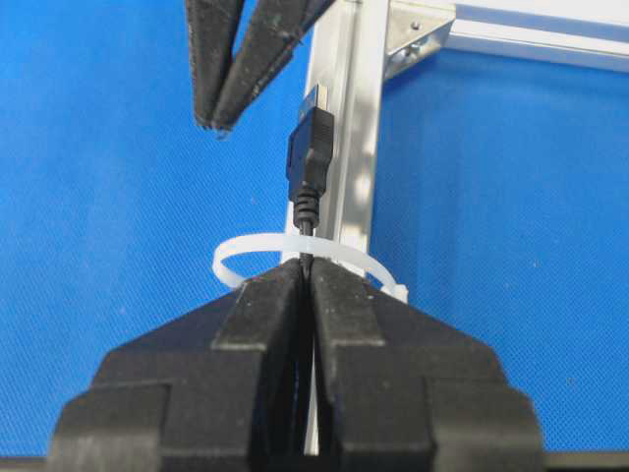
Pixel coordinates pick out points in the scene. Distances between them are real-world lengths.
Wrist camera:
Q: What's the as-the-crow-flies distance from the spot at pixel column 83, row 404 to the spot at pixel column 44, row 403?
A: 152 mm.
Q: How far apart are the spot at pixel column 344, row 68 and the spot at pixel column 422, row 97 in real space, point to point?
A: 44 mm.
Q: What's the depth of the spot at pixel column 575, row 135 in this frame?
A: 278 mm.
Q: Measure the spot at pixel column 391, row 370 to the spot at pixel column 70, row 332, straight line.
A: 169 mm.
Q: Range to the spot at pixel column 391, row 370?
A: 89 mm.
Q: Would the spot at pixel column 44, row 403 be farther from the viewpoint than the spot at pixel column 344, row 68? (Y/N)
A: N.
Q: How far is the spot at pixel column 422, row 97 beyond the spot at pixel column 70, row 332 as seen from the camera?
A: 56 mm.
